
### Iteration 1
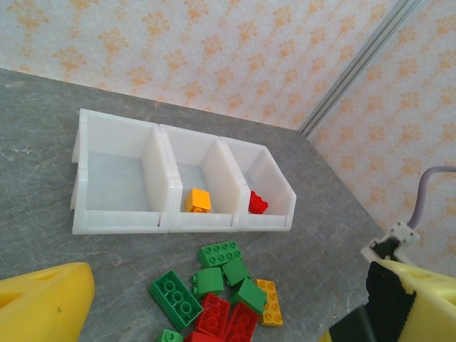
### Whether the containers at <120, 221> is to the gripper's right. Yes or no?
No


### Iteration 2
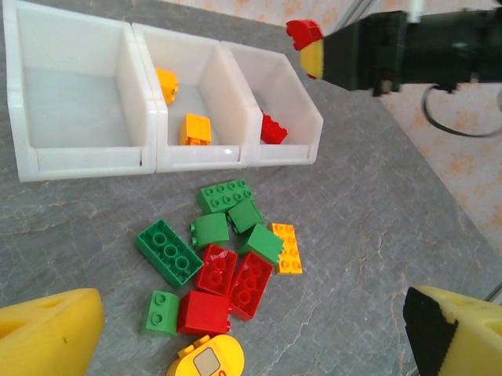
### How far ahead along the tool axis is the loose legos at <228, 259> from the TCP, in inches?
Around 8 inches


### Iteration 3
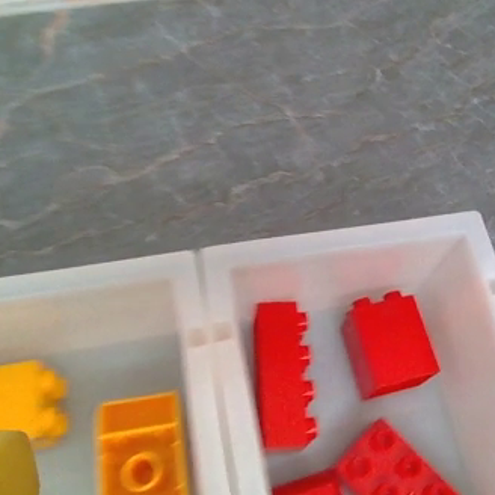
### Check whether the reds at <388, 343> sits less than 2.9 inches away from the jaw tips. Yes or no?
No

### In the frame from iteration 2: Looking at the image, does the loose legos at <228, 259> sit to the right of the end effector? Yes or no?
No

